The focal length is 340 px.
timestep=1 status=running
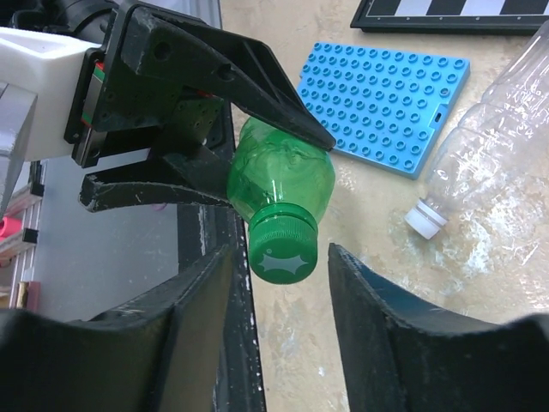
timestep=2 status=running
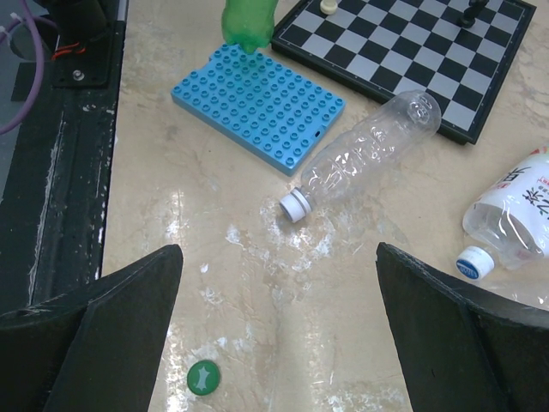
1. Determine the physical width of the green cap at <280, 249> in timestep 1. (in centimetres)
2.8 cm wide.
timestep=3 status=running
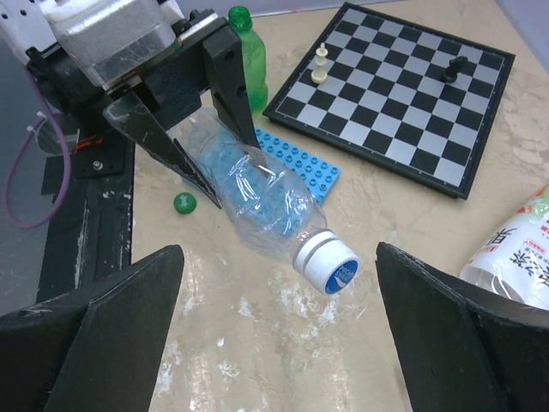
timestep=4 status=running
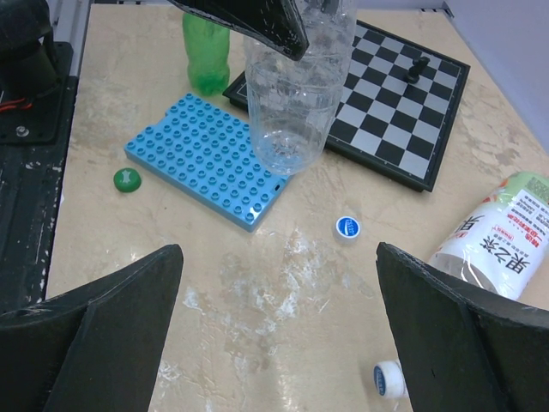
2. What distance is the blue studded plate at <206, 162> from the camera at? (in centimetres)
The depth is 40.9 cm.
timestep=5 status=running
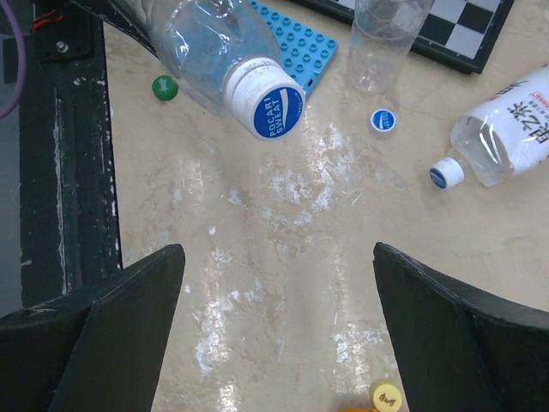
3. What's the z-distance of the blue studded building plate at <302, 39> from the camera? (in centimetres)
Roughly 40.7 cm.
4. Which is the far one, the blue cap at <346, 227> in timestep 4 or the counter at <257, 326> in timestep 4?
the blue cap
